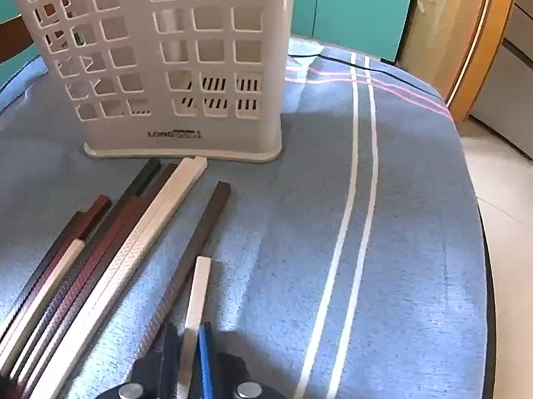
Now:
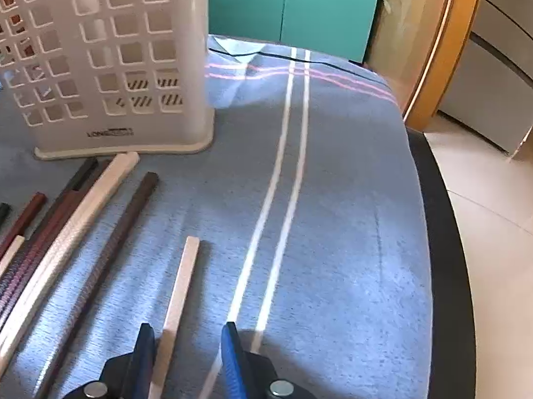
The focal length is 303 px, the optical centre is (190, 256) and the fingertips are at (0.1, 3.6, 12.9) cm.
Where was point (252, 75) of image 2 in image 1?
[313, 79]
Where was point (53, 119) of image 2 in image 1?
[109, 115]
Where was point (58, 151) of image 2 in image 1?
[111, 149]
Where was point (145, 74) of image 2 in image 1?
[223, 75]
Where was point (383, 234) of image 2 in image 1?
[449, 264]
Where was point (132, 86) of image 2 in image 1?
[207, 86]
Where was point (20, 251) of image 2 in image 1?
[80, 256]
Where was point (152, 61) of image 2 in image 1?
[233, 62]
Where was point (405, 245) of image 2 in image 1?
[469, 276]
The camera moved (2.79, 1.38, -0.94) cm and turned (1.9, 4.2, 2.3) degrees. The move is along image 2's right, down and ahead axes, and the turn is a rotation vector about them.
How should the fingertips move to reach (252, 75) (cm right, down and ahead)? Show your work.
Same point in image 1: (313, 79)
Lens distortion: too large to triangulate
Depth by eye ~ 22.2 cm
Right of the camera ~ 5.3 cm
Down from the camera ~ -15.6 cm
From the fingertips = (right, down, depth) - fingertips = (5.3, -15.6, 22.2) - (0.1, 3.6, 12.9) = (5.2, -19.2, 9.3) cm
Between the fingers? no
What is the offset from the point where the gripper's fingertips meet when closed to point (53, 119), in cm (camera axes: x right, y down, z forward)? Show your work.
Same point in image 1: (109, 115)
Lens distortion: too large to triangulate
Depth by eye ~ 17.4 cm
Right of the camera ~ -9.3 cm
Down from the camera ~ -9.2 cm
From the fingertips = (right, down, depth) - fingertips = (-9.3, -9.2, 17.4) - (0.1, 3.6, 12.9) = (-9.4, -12.8, 4.5) cm
Between the fingers? no
